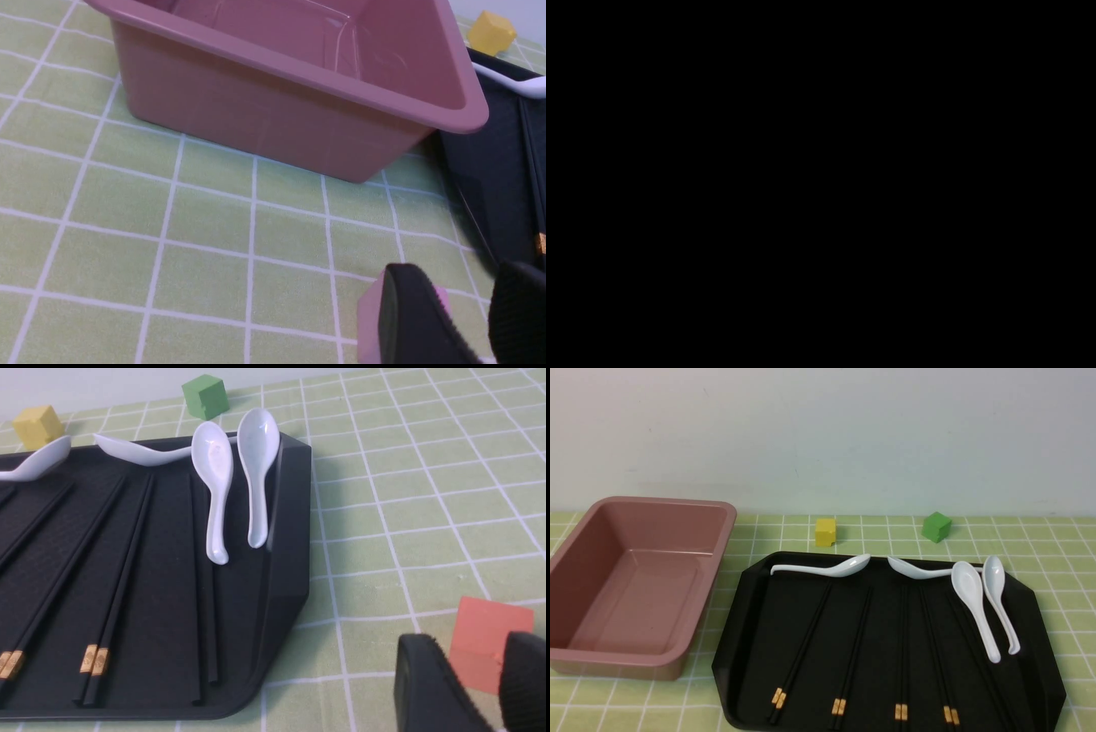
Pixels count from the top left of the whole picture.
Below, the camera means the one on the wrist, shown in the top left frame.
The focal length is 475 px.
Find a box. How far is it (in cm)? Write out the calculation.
Position in the image: (277, 106)
Edges: (123, 83), (479, 83)
Size in pixels = 479 − 123 = 356 px
Actual size ≈ 20.7 cm
Depth = focal length × actual size ÷ size in pixels = 475 × 20.7 ÷ 356 = 27.6 cm
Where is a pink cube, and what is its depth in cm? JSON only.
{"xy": [369, 317], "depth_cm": 24.0}
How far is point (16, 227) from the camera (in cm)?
22.6
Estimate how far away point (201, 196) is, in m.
0.27
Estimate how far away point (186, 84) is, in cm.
26.1
